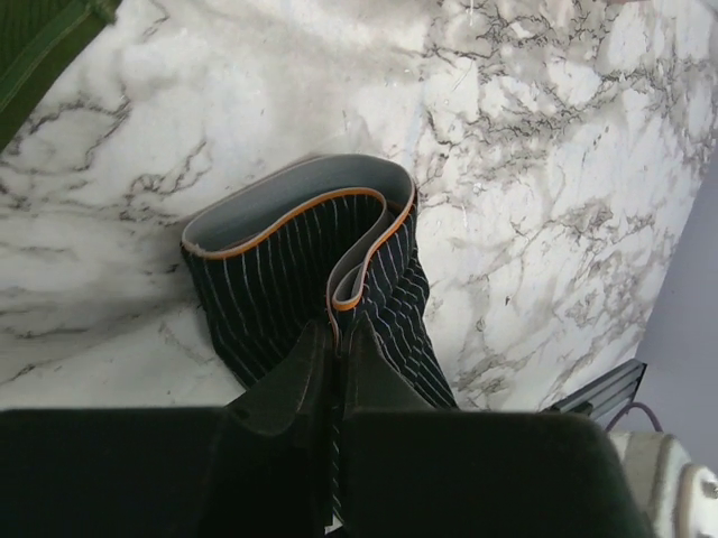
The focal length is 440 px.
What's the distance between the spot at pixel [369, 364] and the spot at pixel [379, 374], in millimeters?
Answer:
7 mm
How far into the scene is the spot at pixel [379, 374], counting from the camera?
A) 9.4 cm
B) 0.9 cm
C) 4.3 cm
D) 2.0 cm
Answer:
A)
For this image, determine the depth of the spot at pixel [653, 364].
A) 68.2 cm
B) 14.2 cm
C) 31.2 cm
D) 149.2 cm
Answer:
A)
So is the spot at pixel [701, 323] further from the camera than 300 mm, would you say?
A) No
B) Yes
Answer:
B)
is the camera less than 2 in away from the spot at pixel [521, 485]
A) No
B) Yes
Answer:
B)
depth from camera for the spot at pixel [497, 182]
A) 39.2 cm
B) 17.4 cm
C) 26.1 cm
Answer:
C)
